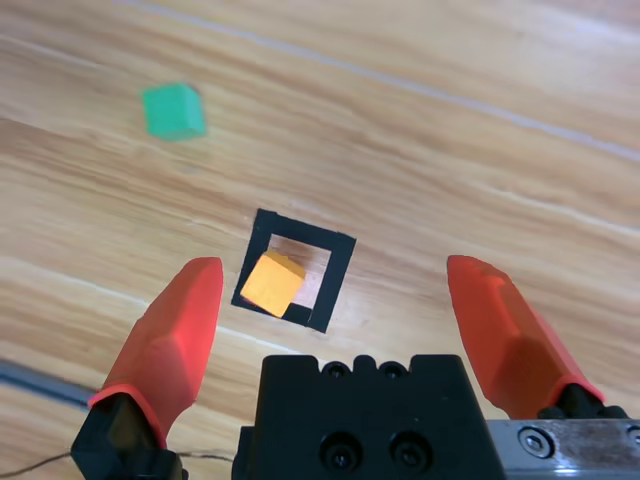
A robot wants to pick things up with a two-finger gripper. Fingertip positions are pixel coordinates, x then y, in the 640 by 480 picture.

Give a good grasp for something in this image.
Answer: [[247, 261], [307, 297]]

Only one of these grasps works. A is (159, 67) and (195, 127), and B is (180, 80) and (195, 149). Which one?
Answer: B

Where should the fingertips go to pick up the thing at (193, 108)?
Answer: [[171, 78], [193, 155]]

